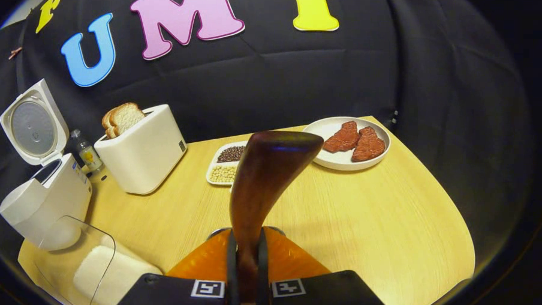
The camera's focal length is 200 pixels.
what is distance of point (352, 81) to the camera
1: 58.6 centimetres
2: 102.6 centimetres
1
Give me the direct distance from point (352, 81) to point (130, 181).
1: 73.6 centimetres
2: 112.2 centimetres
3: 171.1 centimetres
1
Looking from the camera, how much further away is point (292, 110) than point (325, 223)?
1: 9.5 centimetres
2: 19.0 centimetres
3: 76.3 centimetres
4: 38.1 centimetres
4
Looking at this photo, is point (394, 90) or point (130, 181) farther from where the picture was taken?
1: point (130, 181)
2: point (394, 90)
2
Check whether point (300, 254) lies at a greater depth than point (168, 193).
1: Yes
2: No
2
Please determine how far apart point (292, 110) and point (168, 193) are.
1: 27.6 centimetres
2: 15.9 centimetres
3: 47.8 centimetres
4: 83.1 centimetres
3
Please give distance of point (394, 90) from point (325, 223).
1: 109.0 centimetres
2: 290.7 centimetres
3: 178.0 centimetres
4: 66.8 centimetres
4
